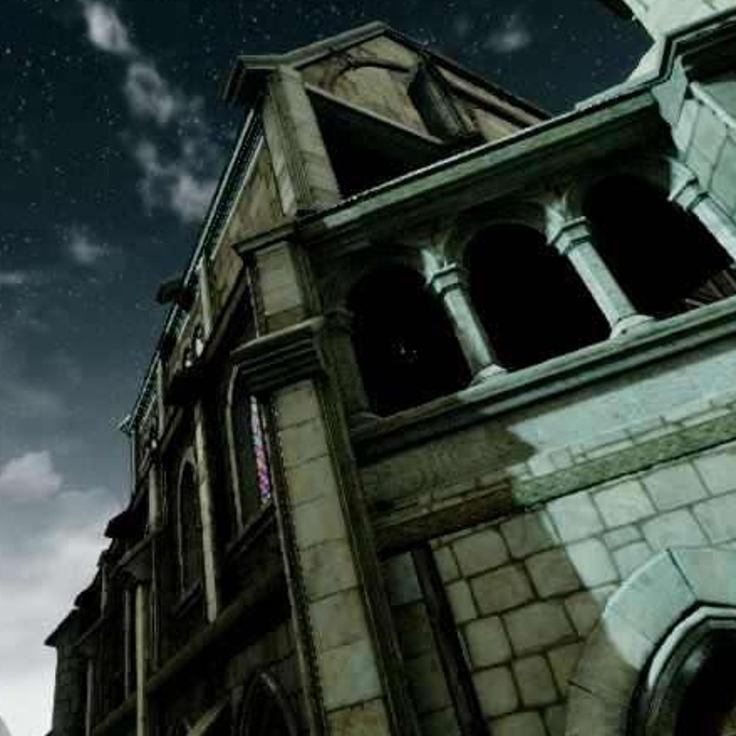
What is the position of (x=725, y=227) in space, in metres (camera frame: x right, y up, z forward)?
(3.45, 1.36, 5.11)

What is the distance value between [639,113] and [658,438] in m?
3.66

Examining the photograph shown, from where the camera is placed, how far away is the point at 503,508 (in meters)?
4.04

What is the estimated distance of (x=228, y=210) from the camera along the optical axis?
464 inches

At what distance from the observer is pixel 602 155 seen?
224 inches

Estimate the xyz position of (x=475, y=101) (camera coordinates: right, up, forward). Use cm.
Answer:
(317, 789, 1574)

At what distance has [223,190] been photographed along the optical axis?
37.9 feet

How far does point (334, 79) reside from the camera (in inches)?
448

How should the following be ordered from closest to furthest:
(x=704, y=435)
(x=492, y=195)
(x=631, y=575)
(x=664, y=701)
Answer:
(x=664, y=701) < (x=631, y=575) < (x=704, y=435) < (x=492, y=195)

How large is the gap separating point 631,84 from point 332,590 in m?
5.97

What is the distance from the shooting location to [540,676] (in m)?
3.49

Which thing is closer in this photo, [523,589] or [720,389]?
[523,589]

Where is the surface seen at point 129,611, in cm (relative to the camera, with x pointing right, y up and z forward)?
(-436, -445, 995)

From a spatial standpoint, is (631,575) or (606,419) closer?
(631,575)

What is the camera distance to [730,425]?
3.91 meters

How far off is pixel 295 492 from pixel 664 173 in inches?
197

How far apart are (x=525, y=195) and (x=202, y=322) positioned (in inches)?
330

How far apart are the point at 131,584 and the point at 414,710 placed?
6301 millimetres

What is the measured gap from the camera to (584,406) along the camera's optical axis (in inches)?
176

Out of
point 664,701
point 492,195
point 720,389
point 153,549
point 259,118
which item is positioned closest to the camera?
point 664,701

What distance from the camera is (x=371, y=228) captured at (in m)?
5.94

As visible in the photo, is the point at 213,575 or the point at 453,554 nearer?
the point at 453,554

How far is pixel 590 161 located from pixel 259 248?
3756 millimetres
